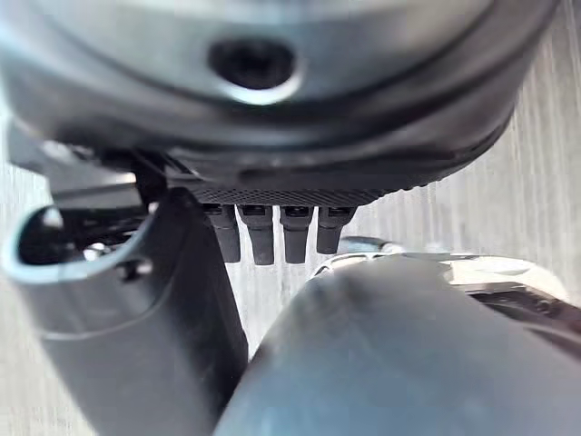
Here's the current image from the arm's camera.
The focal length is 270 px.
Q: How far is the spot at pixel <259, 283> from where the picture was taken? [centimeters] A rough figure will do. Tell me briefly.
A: From the viewpoint of this photo, the spot at pixel <259, 283> is 62 centimeters away.
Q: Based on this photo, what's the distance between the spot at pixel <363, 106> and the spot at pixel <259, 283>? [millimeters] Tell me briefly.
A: Going straight from the spot at pixel <363, 106> to the spot at pixel <259, 283> covers 593 millimeters.
